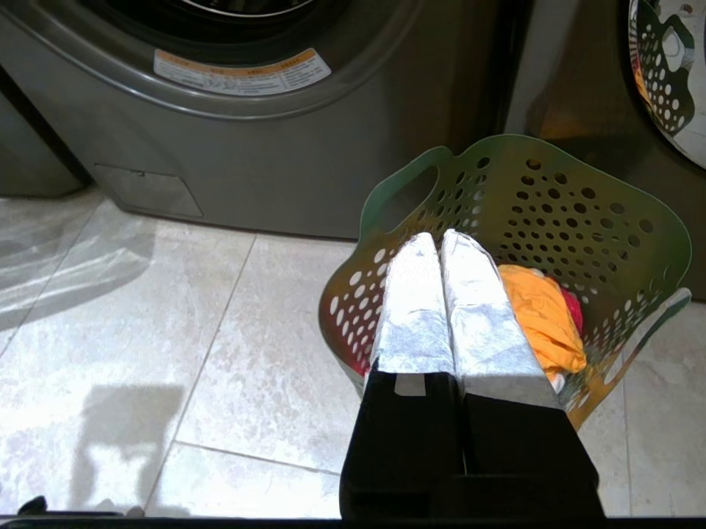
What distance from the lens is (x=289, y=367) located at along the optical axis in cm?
78.9

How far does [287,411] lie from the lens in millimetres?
751

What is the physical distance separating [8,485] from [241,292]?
0.42 metres

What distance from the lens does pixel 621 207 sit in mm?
564

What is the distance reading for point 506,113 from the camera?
1.969 ft

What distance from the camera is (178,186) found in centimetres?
84.8

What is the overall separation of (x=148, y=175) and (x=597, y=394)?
75.4cm

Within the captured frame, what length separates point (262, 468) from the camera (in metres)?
0.71

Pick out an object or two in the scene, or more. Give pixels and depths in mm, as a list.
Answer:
- basket [574,213]: 621 mm
- laundry [546,315]: 644 mm

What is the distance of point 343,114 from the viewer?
64.9cm

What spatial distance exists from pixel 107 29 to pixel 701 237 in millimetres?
853

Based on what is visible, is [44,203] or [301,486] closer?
[301,486]

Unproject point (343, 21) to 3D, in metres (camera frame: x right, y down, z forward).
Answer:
(-0.009, -0.289, 0.570)

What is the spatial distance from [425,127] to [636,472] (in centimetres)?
58.7

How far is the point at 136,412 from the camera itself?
2.543 feet

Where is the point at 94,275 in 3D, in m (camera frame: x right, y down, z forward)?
(-0.463, 0.019, 0.918)

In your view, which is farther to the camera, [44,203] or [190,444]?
[44,203]
